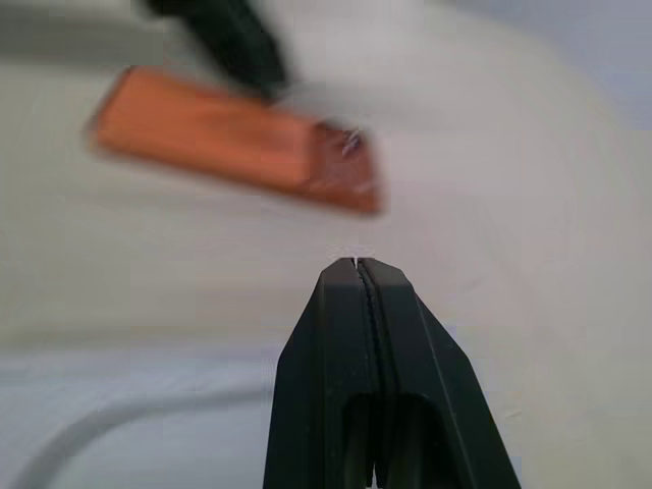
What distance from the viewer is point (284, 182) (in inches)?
8.30

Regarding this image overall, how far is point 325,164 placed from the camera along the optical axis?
22.9 centimetres

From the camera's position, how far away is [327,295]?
0.239 ft

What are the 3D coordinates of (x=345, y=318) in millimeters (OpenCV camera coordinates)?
(4, 13, 69)

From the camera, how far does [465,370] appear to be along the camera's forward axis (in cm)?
6.4

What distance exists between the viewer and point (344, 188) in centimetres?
22.2

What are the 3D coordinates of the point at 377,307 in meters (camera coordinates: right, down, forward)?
(0.010, 0.011, 0.072)

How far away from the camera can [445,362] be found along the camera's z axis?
64 mm

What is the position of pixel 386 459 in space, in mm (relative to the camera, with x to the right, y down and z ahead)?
(10, 34, 63)

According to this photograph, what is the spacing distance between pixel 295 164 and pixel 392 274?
150mm

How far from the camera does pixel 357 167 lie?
237 millimetres

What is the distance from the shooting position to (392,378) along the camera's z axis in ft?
0.200

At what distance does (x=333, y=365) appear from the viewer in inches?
2.41
